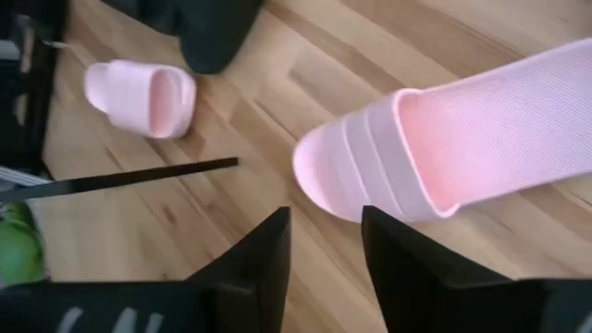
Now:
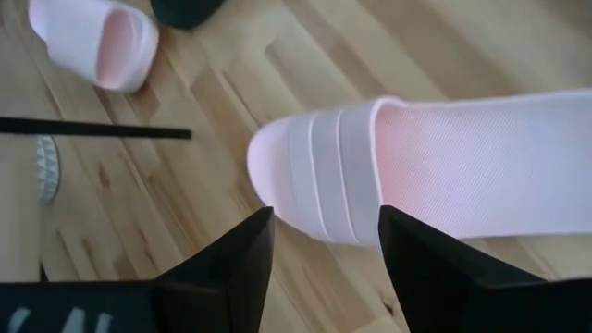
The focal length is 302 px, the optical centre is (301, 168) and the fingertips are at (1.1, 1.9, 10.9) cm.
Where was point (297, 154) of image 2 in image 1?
[338, 156]
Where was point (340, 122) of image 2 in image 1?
[369, 119]
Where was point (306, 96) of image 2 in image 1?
[333, 104]
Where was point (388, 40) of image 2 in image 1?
[394, 40]
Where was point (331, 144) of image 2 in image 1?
[365, 140]
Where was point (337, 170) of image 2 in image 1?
[375, 161]
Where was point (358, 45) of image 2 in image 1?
[369, 51]
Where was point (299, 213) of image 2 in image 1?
[350, 206]
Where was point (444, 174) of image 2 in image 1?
[470, 143]
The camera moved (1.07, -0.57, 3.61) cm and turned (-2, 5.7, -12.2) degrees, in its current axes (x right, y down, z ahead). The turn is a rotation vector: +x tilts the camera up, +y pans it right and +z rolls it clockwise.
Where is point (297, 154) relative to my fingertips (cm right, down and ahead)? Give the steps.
Same point in image 1: (338, 156)
Lens distortion: small
Corrected for the turn = (338, 156) rotated by (2, -5.7, 12.2) degrees = (311, 150)
Shift in x = 311 − 297 = 14 px
Pixels from centre = 311 − 301 = 10 px
Depth = (focal length × move right − pixels from centre × move ahead) ÷ shift = (302 × 1.07 − 10 × 3.61) ÷ 14 = (323.14 − 36.1) ÷ 14 = 287.04 ÷ 14 = 20.5 cm
Right of the camera = (x − centre x) × depth ÷ focal length = (297 − 301) × 20.5 ÷ 302 = -0.3 cm
Down from the camera = (y − centre y) × depth ÷ focal length = (154 − 168) × 20.5 ÷ 302 = -1.0 cm
Offset = (right, down, depth) − fingertips = (-0.3, -1.0, 20.5) − (1.1, 1.9, 10.9) = (-1.4, -2.9, 9.6) cm
Would the fingertips close on that exact spot? no
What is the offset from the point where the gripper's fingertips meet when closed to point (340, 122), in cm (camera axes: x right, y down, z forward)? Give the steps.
Same point in image 1: (369, 119)
Lens distortion: small
Corrected for the turn = (369, 119) rotated by (2, -5.7, 12.2) degrees = (348, 121)
Shift in x = 348 − 340 = 8 px, too small to triangulate
Estimated depth ≈ 18.9 cm
Right of the camera = (x − centre x) × depth ÷ focal length = (340 − 301) × 18.9 ÷ 302 = 2.4 cm
Down from the camera = (y − centre y) × depth ÷ focal length = (122 − 168) × 18.9 ÷ 302 = -2.9 cm
Offset = (right, down, depth) − fingertips = (2.4, -2.9, 18.9) − (1.1, 1.9, 10.9) = (1.3, -4.8, 8.0) cm
Would the fingertips close on that exact spot? no
